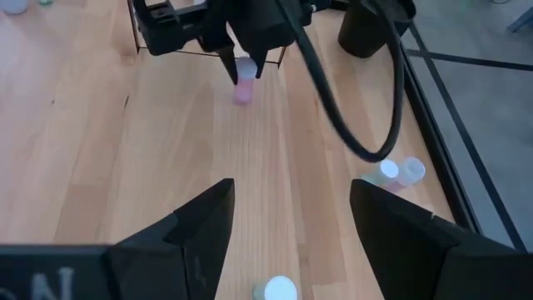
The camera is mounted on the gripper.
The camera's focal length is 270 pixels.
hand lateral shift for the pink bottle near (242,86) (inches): 1.6 to the left
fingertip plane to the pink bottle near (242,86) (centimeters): 25.0
